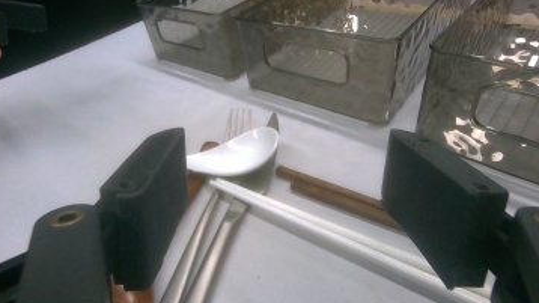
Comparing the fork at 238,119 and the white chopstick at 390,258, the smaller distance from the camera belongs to the white chopstick.
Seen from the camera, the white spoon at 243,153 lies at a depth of 24.3 cm.
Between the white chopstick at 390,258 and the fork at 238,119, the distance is 17.6 cm.
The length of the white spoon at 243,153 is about 6.5 cm.
